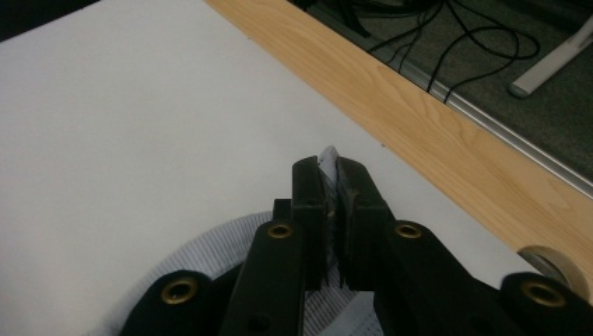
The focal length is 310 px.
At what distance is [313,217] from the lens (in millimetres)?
82

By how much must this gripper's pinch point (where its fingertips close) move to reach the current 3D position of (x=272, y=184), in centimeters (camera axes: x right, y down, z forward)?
(-2.8, 0.7, 13.5)

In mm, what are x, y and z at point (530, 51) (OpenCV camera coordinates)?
(1002, -497, 1288)

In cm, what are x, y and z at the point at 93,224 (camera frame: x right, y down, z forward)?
(-15.8, 4.4, 23.5)

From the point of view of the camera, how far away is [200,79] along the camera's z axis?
315 millimetres

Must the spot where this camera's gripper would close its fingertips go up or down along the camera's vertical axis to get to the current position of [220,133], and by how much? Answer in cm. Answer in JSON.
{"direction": "up", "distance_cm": 3.7}

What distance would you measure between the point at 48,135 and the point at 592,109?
1561 mm

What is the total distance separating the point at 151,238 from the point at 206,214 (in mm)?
43

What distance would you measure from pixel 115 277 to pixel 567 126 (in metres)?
1.41

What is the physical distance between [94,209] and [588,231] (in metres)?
0.39

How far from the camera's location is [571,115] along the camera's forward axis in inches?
43.19

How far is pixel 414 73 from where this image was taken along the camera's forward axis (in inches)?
48.90

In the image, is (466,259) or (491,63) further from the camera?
(491,63)

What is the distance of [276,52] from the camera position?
14.24 inches

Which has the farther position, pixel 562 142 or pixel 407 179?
pixel 562 142

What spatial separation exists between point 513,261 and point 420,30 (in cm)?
142.3

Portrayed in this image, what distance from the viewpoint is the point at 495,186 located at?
262 mm

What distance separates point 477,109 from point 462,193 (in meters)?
1.04

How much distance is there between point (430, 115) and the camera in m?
0.31

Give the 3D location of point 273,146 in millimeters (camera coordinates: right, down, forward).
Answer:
(-20, -19, 267)

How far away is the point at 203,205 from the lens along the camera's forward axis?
9.45 inches

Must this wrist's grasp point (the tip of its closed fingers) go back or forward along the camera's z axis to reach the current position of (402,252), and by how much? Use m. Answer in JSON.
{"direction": "back", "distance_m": 0.046}

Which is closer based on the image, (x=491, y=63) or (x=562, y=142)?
(x=562, y=142)

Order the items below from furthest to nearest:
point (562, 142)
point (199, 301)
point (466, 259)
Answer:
point (562, 142) > point (466, 259) > point (199, 301)

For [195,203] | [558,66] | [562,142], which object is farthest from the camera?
[558,66]

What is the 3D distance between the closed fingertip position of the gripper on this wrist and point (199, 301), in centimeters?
6.4

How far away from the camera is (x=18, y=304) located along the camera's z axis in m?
0.21
